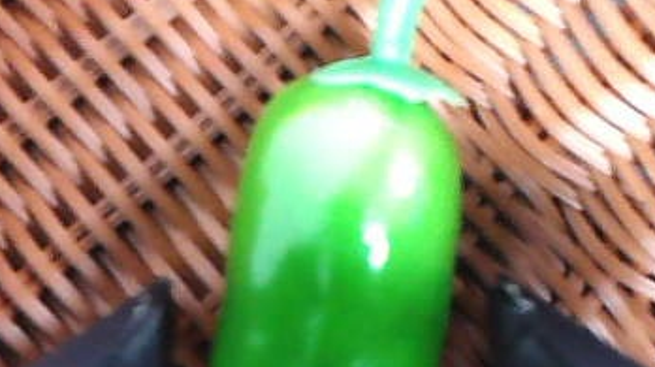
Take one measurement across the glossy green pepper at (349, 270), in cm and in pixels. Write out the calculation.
Real size ≈ 3.1 cm
Edges: (229, 252), (450, 286)
Size in pixels = √((450 − 229)² + (286 − 252)²) = 224 px
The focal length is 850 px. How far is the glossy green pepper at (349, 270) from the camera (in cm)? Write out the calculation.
Depth = focal length × real size / size in pixels = 850 × 3.1 / 224 = 11.8 cm
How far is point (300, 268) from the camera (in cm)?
11.0
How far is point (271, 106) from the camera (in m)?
0.120
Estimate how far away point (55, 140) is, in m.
0.146
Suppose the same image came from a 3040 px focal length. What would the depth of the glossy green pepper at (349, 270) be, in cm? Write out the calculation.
Depth = focal length × real size / size in pixels = 3040 × 3.1 / 224 = 42.1 cm
